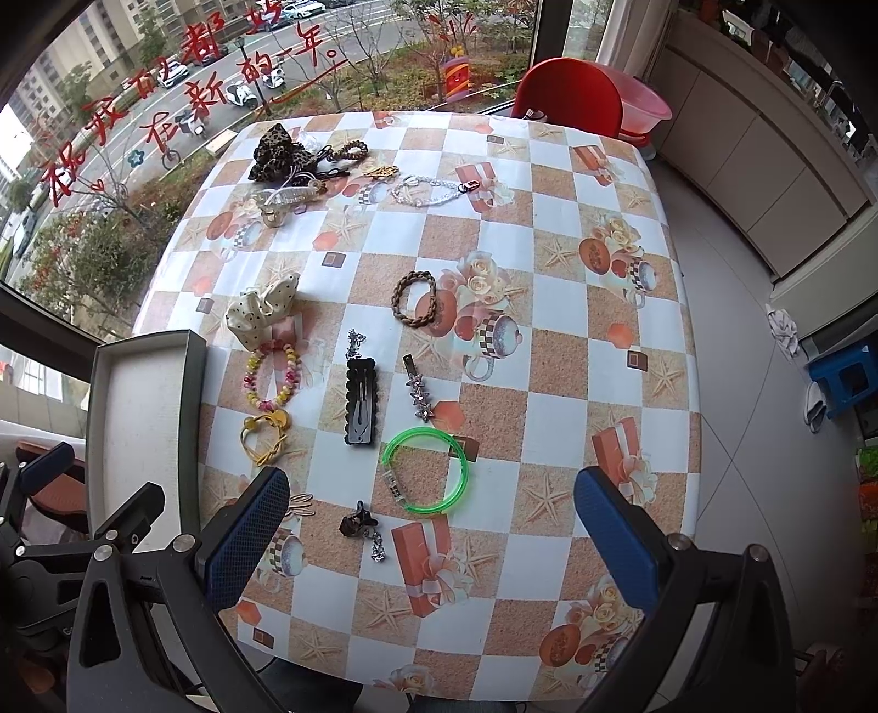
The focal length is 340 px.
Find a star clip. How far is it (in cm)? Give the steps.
Pixel: (418, 391)
Edges: (406, 354), (427, 422)
Size in pixels = sqrt((427 - 406)^2 + (422 - 354)^2) = 71 px
True size ≈ 6.6 cm
Depth = focal length * true size / size in pixels = 340 * 6.6 / 71 = 31.6 cm
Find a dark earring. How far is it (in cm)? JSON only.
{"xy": [356, 523], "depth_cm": 26.8}
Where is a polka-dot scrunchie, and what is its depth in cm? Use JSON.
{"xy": [262, 309], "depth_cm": 28.8}
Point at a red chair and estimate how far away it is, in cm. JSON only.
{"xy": [568, 100], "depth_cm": 67.9}
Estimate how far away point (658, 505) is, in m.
0.266
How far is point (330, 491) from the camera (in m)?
0.292
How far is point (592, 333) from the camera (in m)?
0.325
